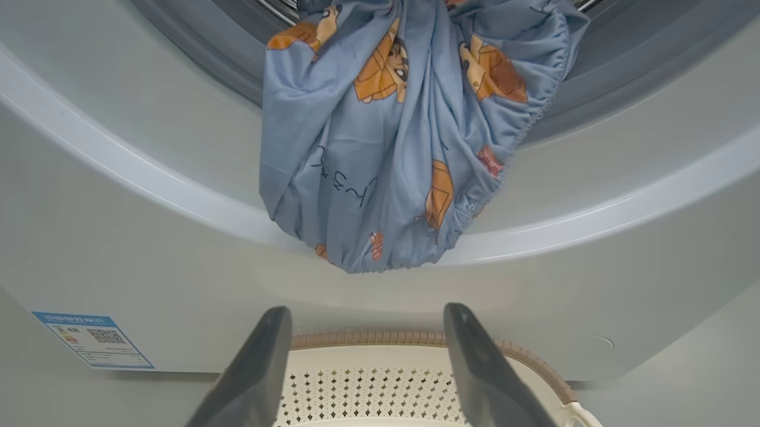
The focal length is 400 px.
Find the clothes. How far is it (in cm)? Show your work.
Location: (401, 127)
Opposite edges: (286, 30), (506, 163)
Apparent span = sqrt((506 - 286)^2 + (163 - 30)^2) = 257 px
Real span ≈ 12.4 cm
Depth = focal length * real span / apparent span = 400 * 12.4 / 257 = 19.3 cm
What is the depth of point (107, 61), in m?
0.194
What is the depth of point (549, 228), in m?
0.267
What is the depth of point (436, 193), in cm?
20.3
